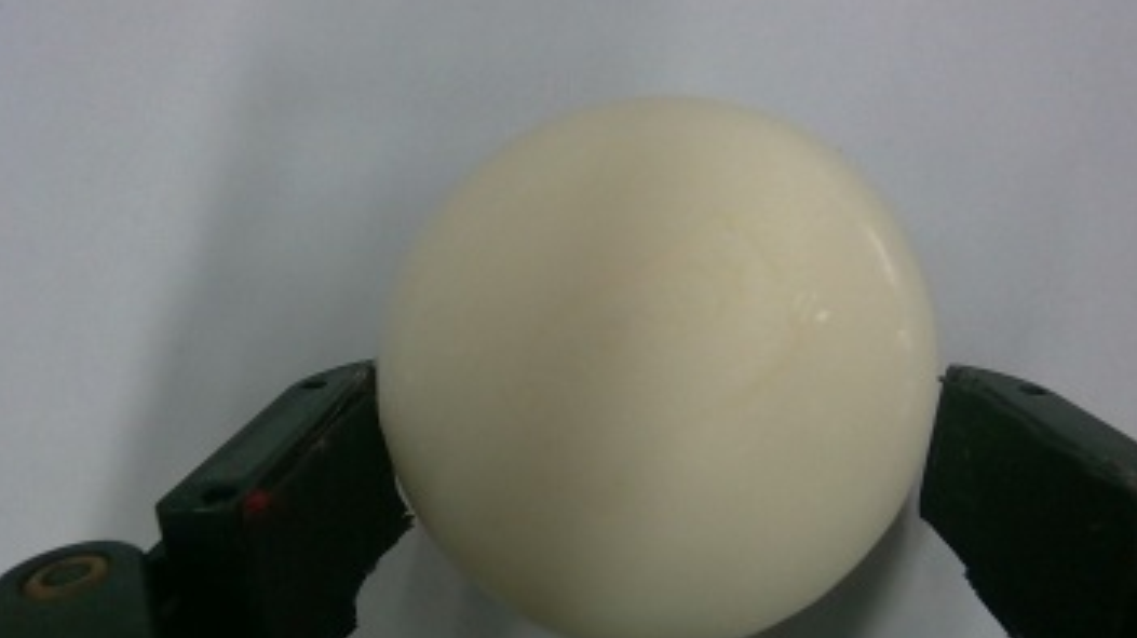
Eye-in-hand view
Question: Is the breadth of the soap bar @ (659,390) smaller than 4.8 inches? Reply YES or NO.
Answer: YES

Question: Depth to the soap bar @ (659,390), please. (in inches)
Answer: 3.0 inches

